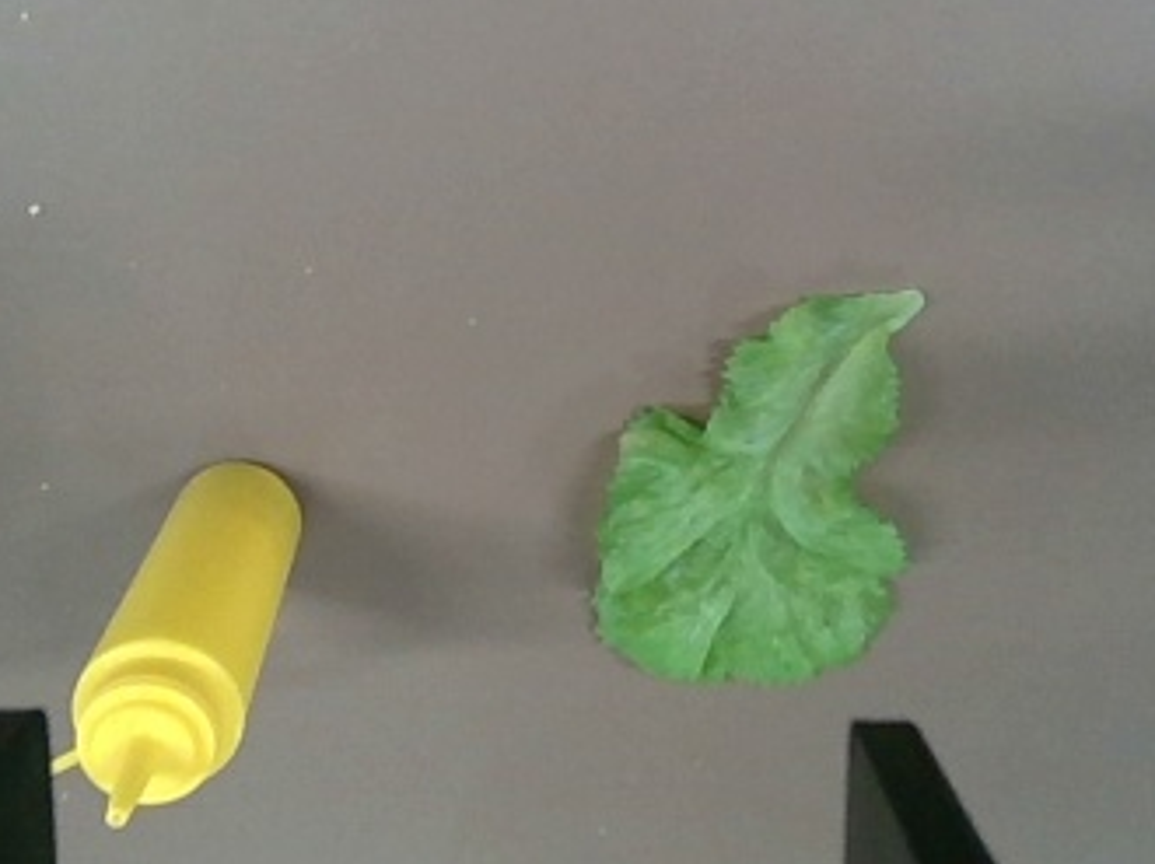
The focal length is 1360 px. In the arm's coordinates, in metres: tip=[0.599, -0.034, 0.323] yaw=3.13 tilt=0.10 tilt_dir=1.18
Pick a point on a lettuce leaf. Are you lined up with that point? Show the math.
Lettuce leaf: pixel (747, 568)
Where the gripper would land: (546, 233)
Error right in the picture ≈ 0.072 m
Error up in the picture ≈ -0.125 m
Picture right, in the arm's axes = (cos(yaw), sin(yaw)) = (cos(3.13), sin(3.13)) = (-1.000, 0.012)
Picture up, in the arm's axes = (-sin(yaw), cos(yaw)) = (-0.012, -1.000)
Move = error right × picture right + error up × picture up = 0.072 × (-1.000, 0.012) + (-0.125) × (-0.012, -1.000) = (-0.070, 0.126) m
Goal = tip + move = (0.599, -0.034) + (-0.070, 0.126) = (0.529, 0.092) m
Length of the move = √((-0.070)² + 0.126²) = 0.144 m
Lined up (within 0.02 m)? 0.144 ≥ 0.02, so no
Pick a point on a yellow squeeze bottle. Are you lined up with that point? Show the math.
Yellow squeeze bottle: pixel (166, 687)
Where the gripper would land: (546, 233)
Error right in the picture ≈ -0.097 m
Error up in the picture ≈ -0.093 m
Picture right, in the arm's axes = (cos(yaw), sin(yaw)) = (cos(3.13), sin(3.13)) = (-1.000, 0.012)
Picture up, in the arm's axes = (-sin(yaw), cos(yaw)) = (-0.012, -1.000)
Move = error right × picture right + error up × picture up = -0.097 × (-1.000, 0.012) + (-0.093) × (-0.012, -1.000) = (0.098, 0.092) m
Goal = tip + move = (0.599, -0.034) + (0.098, 0.092) = (0.697, 0.058) m
Length of the move = √(0.098² + 0.092²) = 0.134 m
Lined up (within 0.02 m)? 0.134 ≥ 0.02, so no
